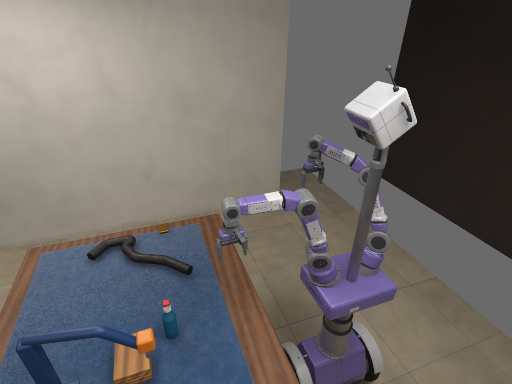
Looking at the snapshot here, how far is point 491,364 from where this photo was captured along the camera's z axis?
208.2 centimetres

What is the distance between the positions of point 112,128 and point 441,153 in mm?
3579

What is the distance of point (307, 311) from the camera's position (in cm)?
244.4

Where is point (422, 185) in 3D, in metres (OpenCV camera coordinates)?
(2.114, -0.083, 3.871)

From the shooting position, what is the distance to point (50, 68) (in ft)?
8.21

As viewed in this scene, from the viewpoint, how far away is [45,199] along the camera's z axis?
2.97 meters

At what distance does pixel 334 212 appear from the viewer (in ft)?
12.17

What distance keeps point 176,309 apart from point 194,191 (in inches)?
83.18

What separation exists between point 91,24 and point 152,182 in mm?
1504

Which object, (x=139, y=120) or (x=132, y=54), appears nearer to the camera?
(x=132, y=54)

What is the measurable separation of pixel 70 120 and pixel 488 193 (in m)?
4.11

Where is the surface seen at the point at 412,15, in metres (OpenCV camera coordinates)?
(1.854, -2.091, 3.612)

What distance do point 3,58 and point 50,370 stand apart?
2.47 metres

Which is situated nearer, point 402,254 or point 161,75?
point 161,75

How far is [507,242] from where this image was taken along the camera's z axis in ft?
9.91

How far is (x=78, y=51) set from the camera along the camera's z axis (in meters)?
2.51

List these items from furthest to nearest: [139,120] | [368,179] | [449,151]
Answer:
1. [449,151]
2. [139,120]
3. [368,179]

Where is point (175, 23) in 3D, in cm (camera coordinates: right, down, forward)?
(-70.2, -147.0, 265.9)

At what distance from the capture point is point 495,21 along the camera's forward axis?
2808 millimetres

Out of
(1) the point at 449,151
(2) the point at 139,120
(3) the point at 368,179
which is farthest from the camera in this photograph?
(1) the point at 449,151

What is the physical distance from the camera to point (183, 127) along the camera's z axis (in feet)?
10.19

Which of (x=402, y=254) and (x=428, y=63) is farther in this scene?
(x=428, y=63)

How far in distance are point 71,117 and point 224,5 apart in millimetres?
1693
